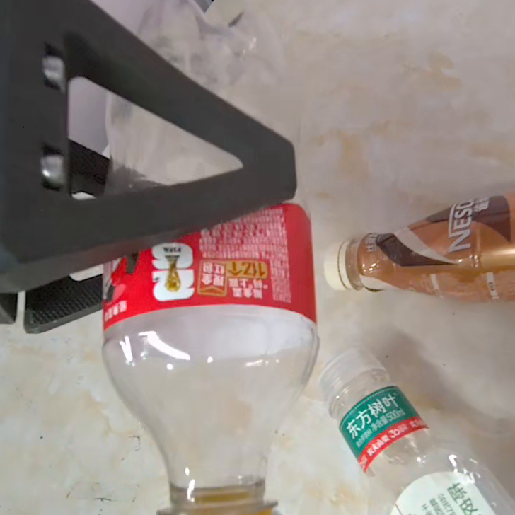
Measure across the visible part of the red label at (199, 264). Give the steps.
Actual span ~ 5.4 cm
Edge pixels: (111, 267), (312, 262)
Span in the image = sqrt((312 - 111)**2 + (267 - 262)**2) = 201 px
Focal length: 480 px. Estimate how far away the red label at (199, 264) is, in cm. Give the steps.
Depth = focal length * actual span / span in the image = 480 * 5.4 / 201 = 12.9 cm
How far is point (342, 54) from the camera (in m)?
0.458
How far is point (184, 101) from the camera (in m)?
0.121
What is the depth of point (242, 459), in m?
0.123
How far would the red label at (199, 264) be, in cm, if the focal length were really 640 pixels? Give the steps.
Depth = focal length * actual span / span in the image = 640 * 5.4 / 201 = 17.2 cm
